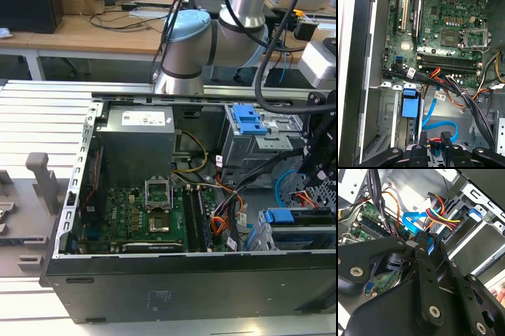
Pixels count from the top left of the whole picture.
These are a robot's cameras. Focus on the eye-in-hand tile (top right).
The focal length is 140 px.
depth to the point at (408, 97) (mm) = 202
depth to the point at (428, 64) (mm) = 335
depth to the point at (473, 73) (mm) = 338
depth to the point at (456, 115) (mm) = 358
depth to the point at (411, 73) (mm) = 269
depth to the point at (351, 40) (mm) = 183
